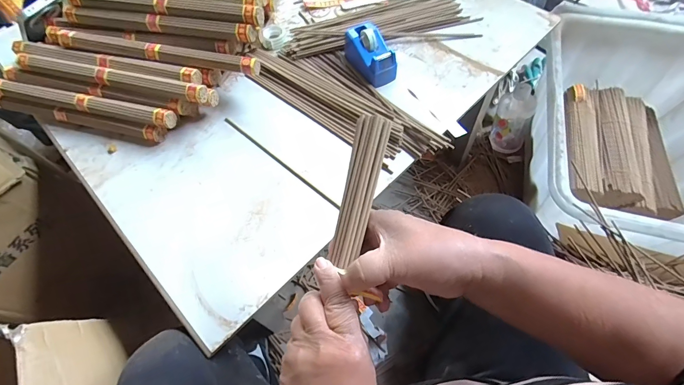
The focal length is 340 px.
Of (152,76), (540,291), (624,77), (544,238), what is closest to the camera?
(540,291)

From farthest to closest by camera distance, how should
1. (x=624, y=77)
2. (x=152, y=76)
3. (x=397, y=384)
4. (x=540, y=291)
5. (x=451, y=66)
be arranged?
(x=624, y=77)
(x=397, y=384)
(x=451, y=66)
(x=152, y=76)
(x=540, y=291)

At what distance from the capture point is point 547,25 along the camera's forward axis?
615 mm

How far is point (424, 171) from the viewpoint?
970mm

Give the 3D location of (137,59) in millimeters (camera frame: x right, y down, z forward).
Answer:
(-317, -206, 519)

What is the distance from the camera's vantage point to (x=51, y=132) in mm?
541

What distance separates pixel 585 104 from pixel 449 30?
0.464m

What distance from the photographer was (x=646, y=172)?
0.744 m

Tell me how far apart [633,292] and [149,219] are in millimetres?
520

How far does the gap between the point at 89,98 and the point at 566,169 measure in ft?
2.628

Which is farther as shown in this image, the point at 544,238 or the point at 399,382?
the point at 399,382

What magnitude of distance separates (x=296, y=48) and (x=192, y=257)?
1.272 ft

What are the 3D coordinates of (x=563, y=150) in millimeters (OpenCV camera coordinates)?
(410, -77, 620)

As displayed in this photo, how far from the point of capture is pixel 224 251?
1.420 ft

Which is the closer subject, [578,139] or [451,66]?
[451,66]

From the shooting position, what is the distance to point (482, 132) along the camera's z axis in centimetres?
100.2

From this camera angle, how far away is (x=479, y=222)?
422 millimetres

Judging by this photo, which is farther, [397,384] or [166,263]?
[397,384]

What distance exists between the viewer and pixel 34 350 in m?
0.408

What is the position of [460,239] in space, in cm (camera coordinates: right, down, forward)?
(8.6, 3.4, 24.2)

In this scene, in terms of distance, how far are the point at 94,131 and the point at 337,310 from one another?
1.691 ft

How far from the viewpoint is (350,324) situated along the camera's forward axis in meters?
0.240

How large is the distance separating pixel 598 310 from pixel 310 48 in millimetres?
541
